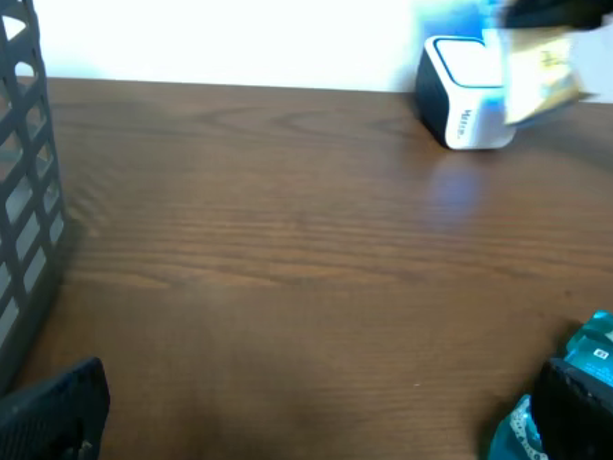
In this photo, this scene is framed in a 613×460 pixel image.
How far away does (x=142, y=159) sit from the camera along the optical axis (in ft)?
1.374

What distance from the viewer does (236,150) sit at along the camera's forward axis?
1.458 ft

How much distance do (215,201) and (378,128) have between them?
22.5 cm

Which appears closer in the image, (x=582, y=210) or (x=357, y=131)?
(x=582, y=210)

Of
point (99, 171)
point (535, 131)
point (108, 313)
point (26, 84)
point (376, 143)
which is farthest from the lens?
point (535, 131)

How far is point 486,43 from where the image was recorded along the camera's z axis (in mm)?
500

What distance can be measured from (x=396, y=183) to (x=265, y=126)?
16.3 cm

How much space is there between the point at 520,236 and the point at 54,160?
35.0 centimetres

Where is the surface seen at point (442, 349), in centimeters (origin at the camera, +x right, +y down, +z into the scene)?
(8.6, 7.5, 28.1)

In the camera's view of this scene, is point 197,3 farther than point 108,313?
Yes

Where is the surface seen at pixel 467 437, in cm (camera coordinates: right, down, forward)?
(8.7, 11.1, 23.8)

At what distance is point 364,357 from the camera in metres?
0.272

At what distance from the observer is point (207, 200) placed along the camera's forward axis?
379mm

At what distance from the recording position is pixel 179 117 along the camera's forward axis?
0.488 metres

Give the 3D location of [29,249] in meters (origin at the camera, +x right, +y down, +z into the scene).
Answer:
(-0.138, 0.010, 0.224)

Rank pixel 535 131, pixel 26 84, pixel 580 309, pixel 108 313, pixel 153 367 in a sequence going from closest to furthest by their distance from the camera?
pixel 26 84, pixel 153 367, pixel 108 313, pixel 580 309, pixel 535 131

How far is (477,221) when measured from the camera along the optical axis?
1.275 ft

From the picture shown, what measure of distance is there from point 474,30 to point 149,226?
462 mm

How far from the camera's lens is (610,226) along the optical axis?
40.1 cm

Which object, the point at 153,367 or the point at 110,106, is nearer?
the point at 153,367

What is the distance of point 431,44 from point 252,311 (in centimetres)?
36.9

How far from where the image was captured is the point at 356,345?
279mm

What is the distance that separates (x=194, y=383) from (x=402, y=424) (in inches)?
4.57
